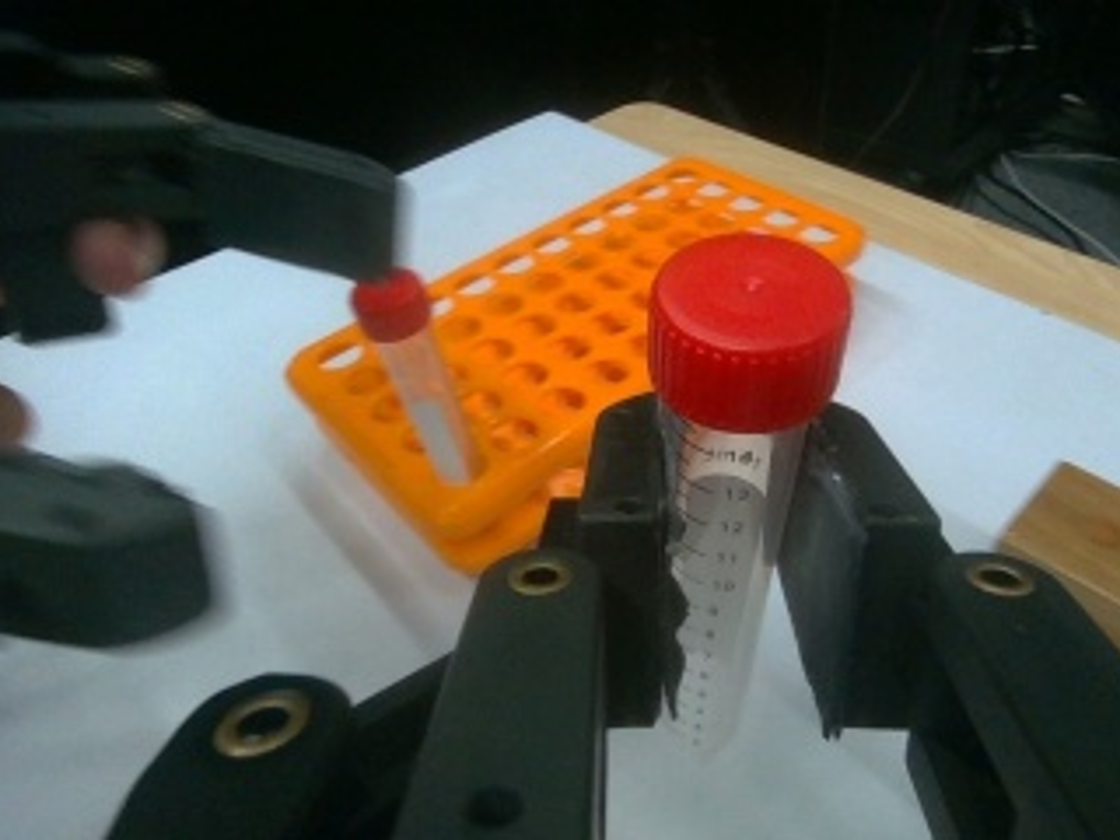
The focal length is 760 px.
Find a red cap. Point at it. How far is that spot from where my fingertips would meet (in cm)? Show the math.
Where the fingertips would meet: at (709, 477), depth ≈ 11.2 cm
Red cap: at (750, 295), depth ≈ 6.5 cm
Forward = object depth − fingertip depth = 6.5 − 11.2 = -4.7 cm
Right of the fingertips ≈ 0.0 cm
Down from the fingertips ≈ -1.9 cm
Distance = √(forward² + right² + down²) = √((-4.7)² + 0.0² + (-1.9)²) = 5.1 cm
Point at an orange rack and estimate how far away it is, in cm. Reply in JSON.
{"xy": [540, 306], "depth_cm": 32.6}
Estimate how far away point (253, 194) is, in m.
0.15
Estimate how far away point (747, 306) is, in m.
0.06
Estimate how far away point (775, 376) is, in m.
0.06
